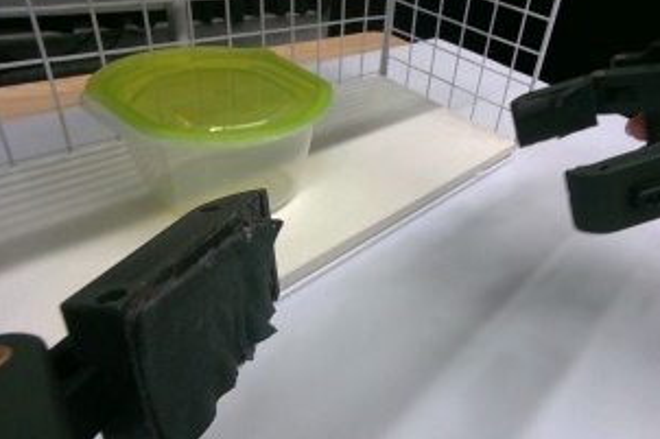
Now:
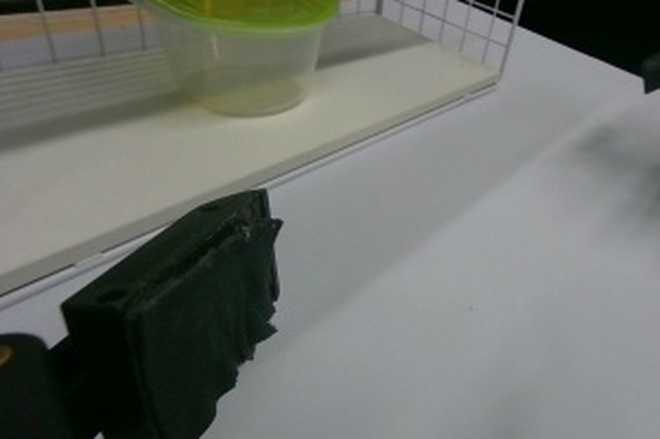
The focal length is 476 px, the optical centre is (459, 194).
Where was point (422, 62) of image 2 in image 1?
[430, 134]
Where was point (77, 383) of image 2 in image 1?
on the gripper
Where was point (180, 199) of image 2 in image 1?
hidden
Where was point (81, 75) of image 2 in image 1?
[40, 179]
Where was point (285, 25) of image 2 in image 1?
[268, 131]
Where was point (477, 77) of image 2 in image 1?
[490, 151]
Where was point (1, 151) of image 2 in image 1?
out of view
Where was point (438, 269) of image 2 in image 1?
[450, 428]
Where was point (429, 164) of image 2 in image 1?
[438, 269]
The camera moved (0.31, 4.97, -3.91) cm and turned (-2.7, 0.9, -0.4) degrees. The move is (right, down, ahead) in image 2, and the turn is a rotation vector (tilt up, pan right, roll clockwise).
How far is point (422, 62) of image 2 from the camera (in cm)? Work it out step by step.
In image 1: (430, 134)
Lens distortion: small
With the camera's turn undone = (430, 134) rotated by (2.7, -0.9, 0.4) degrees = (423, 111)
Parallax in y = 111 − 62 = 49 px
Pixels from centre = 111 − 194 = -83 px
Depth = (focal length × move down − pixels from centre × move ahead) ÷ parallax = (476 × 4.97 − (-83) × (-3.91)) ÷ 49 = (2365.72 − 324.53) ÷ 49 = 2041.19 ÷ 49 = 41.7 cm
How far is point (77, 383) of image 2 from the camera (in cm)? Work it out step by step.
In image 1: it moves with the camera, so can't triangulate
Estimated depth ≈ 5.8 cm
